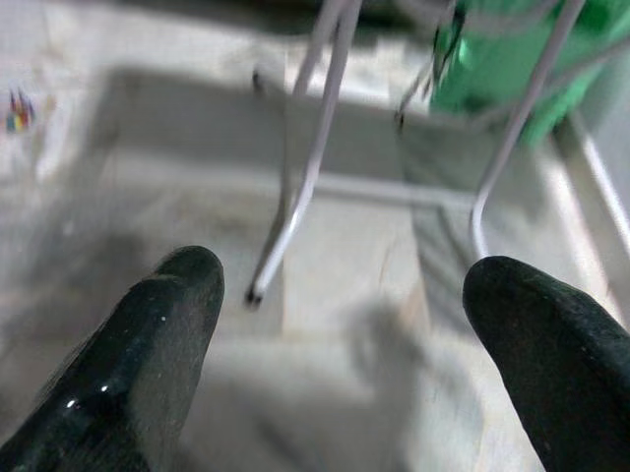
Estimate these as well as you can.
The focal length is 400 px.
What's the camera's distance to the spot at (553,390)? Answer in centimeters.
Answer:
7.0 centimeters.
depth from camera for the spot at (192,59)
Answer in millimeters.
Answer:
956 millimeters from the camera.
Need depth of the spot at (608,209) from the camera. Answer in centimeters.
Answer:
Around 95.9 centimeters.
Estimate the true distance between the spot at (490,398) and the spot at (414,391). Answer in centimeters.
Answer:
Straight line: 14.6 centimeters.
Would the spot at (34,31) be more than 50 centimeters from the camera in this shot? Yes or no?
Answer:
Yes
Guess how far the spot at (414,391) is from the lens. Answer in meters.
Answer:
Roughly 0.712 meters from the viewpoint.
